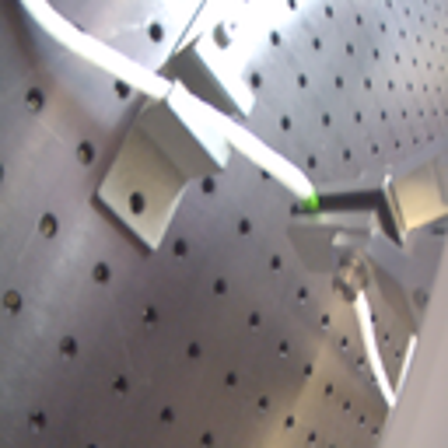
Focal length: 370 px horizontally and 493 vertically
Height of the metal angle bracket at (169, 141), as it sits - 0.028 meters
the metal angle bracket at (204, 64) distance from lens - 0.127 meters
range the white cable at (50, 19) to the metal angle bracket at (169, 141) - 0.056 meters
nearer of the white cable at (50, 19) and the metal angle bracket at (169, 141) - the white cable
